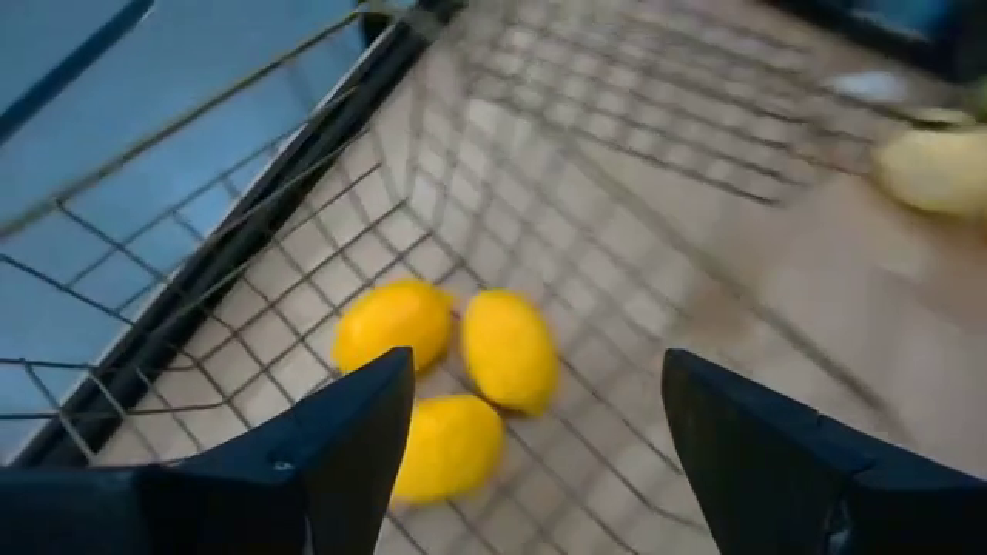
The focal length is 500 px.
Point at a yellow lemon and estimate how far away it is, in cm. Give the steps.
Position in the image: (398, 316)
Endpoints: (338, 326), (452, 326)
Apparent size = 452 - 338 = 114 px
Actual size ≈ 6.0 cm
Distance = focal length * actual size / apparent size = 500 * 6.0 / 114 = 26.3 cm
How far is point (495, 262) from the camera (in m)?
0.321
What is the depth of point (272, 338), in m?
0.297
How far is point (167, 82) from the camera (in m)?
0.357
